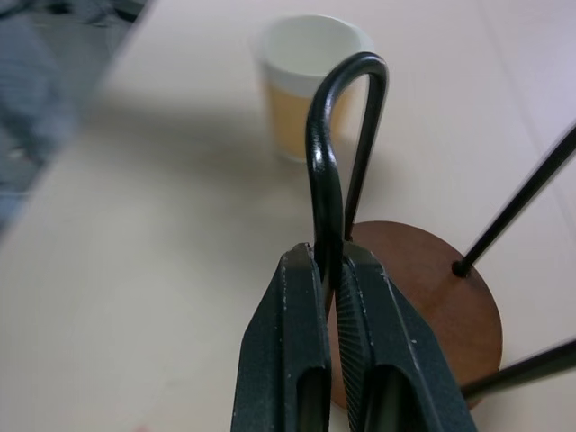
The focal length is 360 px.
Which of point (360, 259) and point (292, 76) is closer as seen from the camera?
point (360, 259)

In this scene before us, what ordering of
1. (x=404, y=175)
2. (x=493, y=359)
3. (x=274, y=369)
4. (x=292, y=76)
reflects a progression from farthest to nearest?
(x=404, y=175) → (x=292, y=76) → (x=493, y=359) → (x=274, y=369)

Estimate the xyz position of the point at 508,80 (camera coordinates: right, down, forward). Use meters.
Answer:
(0.232, -0.139, 0.364)

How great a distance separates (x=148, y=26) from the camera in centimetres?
39.7

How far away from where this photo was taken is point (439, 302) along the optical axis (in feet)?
0.597

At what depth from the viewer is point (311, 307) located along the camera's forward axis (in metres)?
0.068

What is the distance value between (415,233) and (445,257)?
20mm

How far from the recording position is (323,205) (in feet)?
0.264

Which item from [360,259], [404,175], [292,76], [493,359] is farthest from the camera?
[404,175]

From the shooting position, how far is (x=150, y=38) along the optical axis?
38.4 centimetres

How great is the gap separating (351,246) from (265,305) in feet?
0.093

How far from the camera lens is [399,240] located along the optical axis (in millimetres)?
200

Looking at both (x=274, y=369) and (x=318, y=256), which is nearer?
(x=274, y=369)

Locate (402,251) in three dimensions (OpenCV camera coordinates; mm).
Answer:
(65, 20, 197)

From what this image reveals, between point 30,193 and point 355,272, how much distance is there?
0.276m

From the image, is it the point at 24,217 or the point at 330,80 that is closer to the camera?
the point at 330,80

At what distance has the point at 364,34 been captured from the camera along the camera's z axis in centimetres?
24.7

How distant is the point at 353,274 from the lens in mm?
77

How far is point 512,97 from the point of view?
349 millimetres

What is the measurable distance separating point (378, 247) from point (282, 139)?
0.120 meters

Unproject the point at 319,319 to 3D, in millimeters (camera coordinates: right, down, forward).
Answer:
(6, 19, 66)

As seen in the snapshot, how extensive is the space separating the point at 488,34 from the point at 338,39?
270 millimetres
